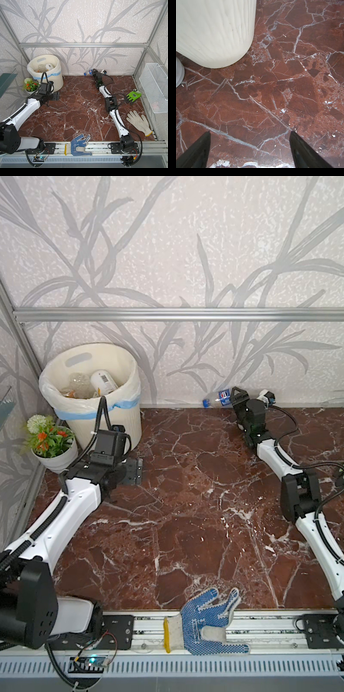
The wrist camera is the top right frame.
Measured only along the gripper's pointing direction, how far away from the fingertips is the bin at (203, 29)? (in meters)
0.089 meters.
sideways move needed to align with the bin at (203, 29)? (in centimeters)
Left by 6.3 centimeters.
